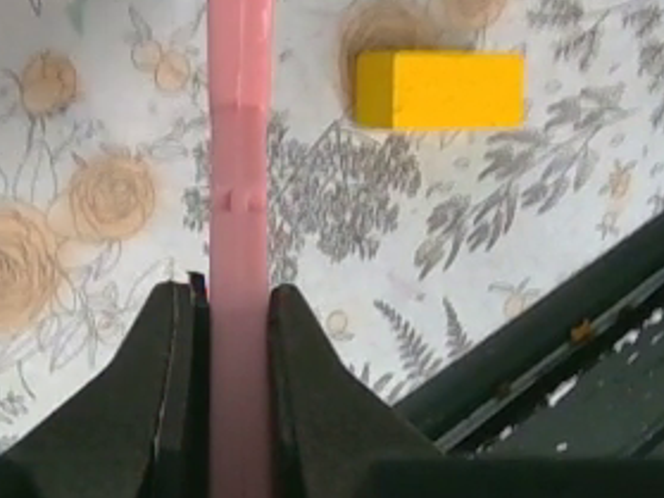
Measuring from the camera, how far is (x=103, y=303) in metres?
0.316

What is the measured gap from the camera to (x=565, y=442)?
1.332 ft

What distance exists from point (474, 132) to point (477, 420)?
0.352 feet

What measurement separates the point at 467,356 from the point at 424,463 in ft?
1.150

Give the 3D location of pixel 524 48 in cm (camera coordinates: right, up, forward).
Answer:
(6.9, 7.3, 37.3)

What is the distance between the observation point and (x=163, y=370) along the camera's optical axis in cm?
10.5

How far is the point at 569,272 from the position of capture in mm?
397

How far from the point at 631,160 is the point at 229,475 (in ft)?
1.050

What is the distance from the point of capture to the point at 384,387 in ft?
1.206

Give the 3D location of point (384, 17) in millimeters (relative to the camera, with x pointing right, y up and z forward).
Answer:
(17, 79, 345)

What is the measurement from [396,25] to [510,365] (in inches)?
5.33

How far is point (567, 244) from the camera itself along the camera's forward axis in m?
0.395

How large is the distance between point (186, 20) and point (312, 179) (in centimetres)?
6.8

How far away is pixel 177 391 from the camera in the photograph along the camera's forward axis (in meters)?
0.099

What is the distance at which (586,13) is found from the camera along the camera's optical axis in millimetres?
383

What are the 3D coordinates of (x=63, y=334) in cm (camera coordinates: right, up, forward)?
(-8.3, -2.6, 31.2)

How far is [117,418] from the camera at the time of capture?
0.092 m

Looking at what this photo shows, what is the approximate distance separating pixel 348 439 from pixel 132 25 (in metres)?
0.242
